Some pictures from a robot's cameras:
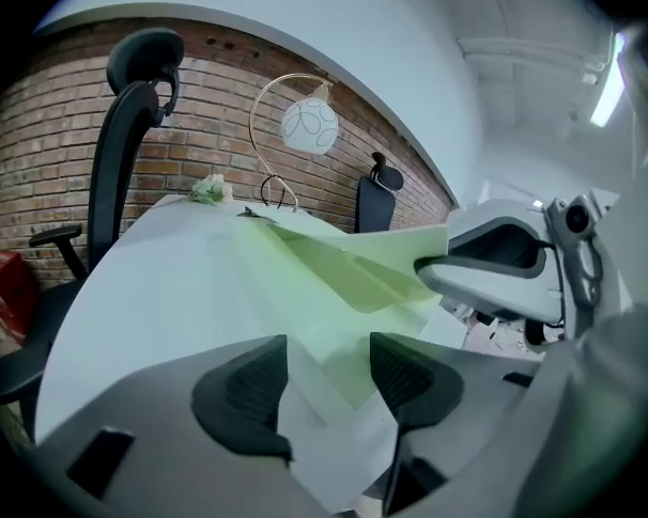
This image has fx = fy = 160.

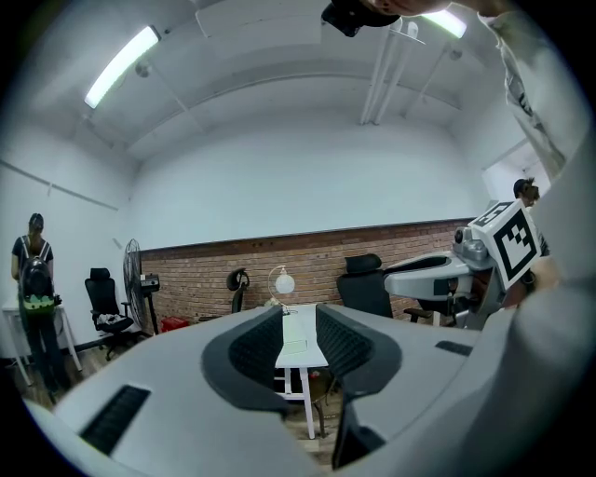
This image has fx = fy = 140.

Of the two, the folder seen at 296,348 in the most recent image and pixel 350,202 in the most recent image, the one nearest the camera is the folder seen at 296,348 in the most recent image.
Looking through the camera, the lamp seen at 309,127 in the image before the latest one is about eleven inches away.
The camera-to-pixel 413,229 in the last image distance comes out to fifty-one inches.
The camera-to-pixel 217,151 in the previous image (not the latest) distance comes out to twenty inches.
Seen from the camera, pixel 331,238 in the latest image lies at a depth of fifty-three inches.
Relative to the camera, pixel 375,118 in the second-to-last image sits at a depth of thirty inches.
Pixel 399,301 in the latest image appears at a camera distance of forty-seven inches.
